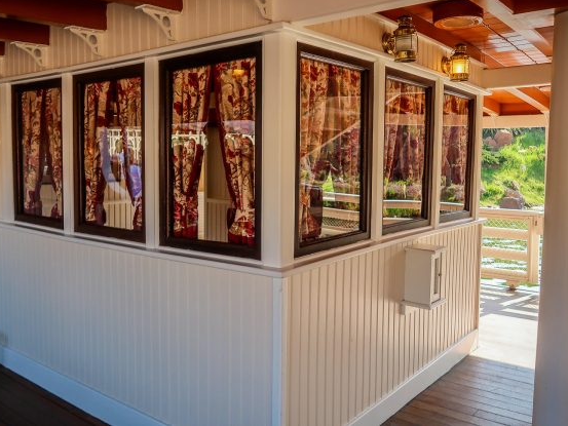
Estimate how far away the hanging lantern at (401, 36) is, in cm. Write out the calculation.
Edges: (402, 15), (402, 62)
Actual size ≈ 26.2 cm
Size in the image = 62 - 15 = 47 px
Focal length ≈ 510 px
Depth = focal length * actual size / size in the image = 510 * 26.2 / 47 = 284.3 cm
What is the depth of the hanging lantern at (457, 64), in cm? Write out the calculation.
Edges: (459, 43), (459, 81)
Actual size ≈ 26.8 cm
Size in the image = 81 - 43 = 38 px
Depth = focal length * actual size / size in the image = 510 * 26.8 / 38 = 359.7 cm
